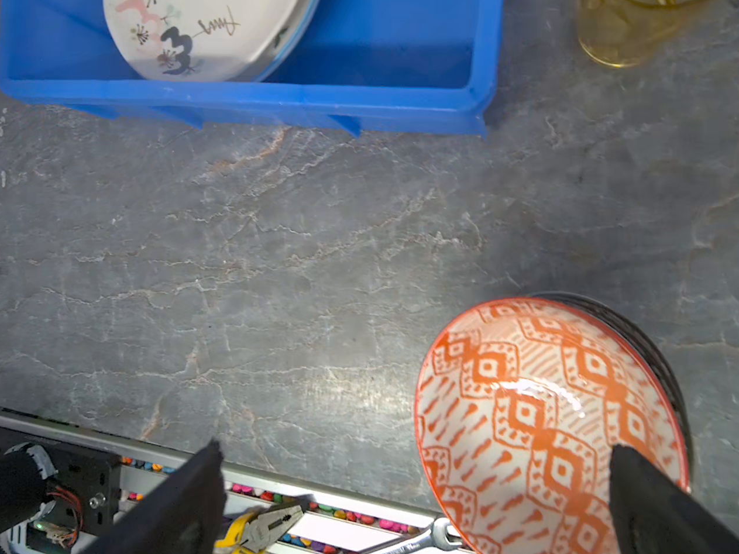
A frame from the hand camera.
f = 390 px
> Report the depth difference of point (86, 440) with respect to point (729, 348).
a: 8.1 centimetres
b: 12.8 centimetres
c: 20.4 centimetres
c
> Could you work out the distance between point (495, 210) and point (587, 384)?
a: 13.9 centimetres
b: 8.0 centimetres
a
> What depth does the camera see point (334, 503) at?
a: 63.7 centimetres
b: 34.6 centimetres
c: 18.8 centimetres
b
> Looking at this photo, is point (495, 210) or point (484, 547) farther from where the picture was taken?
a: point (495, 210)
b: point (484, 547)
a
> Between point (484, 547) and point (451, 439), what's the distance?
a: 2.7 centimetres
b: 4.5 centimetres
b
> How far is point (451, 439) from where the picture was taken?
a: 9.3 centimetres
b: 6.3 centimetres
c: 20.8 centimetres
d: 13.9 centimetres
c
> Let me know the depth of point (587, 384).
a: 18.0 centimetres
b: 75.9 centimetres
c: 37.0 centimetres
a
